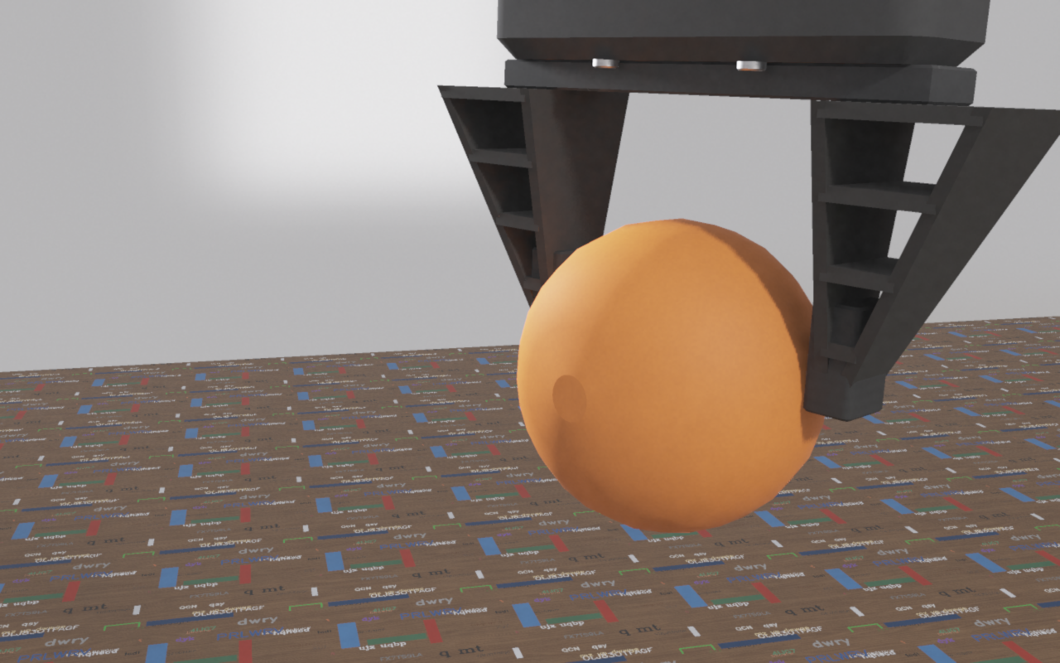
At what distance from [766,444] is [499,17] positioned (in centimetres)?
10.4

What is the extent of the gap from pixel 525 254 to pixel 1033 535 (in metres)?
2.73

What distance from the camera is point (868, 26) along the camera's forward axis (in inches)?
6.63

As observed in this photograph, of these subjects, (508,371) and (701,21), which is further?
(508,371)

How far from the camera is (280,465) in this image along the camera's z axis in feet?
10.21

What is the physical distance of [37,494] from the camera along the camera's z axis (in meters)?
2.88

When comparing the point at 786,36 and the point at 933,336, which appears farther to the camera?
the point at 933,336

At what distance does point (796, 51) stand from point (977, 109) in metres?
0.04

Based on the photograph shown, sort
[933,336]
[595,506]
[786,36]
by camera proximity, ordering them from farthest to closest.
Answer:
[933,336]
[595,506]
[786,36]

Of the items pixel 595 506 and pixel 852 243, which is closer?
pixel 852 243

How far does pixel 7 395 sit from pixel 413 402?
1420 millimetres

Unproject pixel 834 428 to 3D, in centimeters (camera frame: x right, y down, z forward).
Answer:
(96.1, 30.7, 347.1)

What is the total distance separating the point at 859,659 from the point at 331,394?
7.412ft

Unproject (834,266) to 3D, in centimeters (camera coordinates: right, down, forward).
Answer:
(5.0, -1.1, 18.2)

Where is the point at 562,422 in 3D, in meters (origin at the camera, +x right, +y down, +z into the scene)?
(0.006, 0.016, 0.200)

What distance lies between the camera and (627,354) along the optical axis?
0.622 ft

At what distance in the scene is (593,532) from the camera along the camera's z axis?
2.64 m

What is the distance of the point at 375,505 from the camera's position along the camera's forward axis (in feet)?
9.23

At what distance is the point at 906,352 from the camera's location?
4502 millimetres

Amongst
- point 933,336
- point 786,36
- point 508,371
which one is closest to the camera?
point 786,36

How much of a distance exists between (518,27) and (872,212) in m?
0.08

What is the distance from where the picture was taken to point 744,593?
91.42 inches

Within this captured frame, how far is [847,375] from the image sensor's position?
0.19 meters
